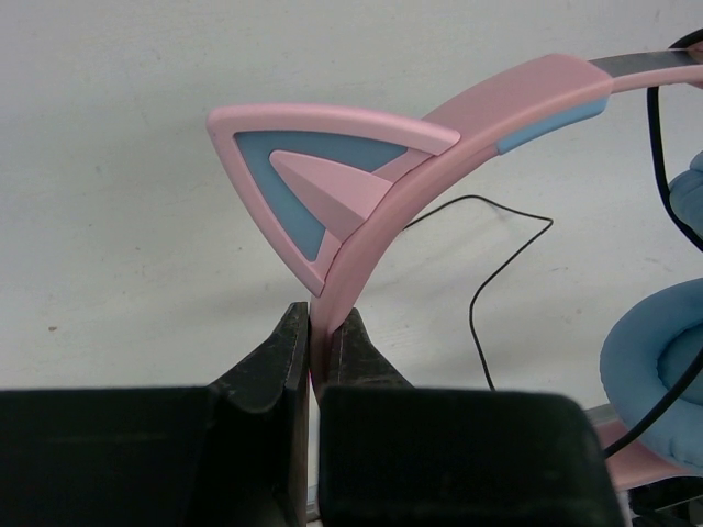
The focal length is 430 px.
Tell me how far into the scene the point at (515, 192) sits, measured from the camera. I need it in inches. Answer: Close to 17.8 in.
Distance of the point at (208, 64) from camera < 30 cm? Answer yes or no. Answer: No
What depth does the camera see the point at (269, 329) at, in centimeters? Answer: 42.1 cm, roughly.
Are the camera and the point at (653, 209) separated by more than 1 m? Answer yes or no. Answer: No
